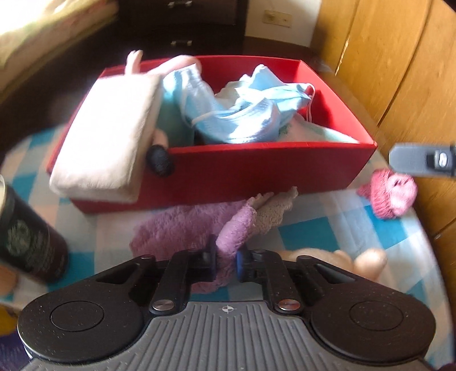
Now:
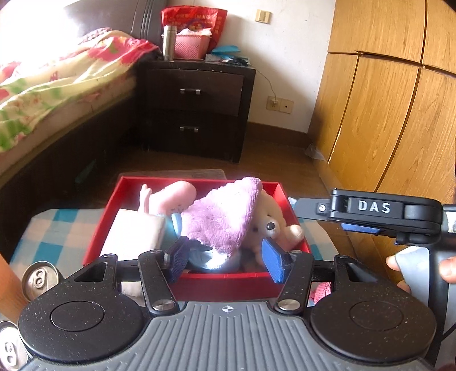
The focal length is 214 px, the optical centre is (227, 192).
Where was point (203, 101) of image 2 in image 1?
[195, 12]
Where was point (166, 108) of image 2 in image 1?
[154, 25]
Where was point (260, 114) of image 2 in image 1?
[258, 27]
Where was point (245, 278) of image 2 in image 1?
[290, 150]
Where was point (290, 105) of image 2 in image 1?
[289, 18]
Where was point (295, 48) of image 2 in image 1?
out of view
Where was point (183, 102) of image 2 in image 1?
[172, 17]
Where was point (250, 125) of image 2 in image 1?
[247, 39]
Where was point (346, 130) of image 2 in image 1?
[355, 38]
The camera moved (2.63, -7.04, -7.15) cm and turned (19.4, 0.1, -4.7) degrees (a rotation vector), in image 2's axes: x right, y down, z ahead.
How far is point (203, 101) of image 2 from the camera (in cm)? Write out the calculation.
Match in image 1: (195, 12)
Lens distortion: too large to triangulate
Depth ≈ 89.3 cm
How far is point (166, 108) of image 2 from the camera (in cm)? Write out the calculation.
Match in image 1: (154, 25)
Lens distortion: too large to triangulate
Depth ≈ 91.8 cm
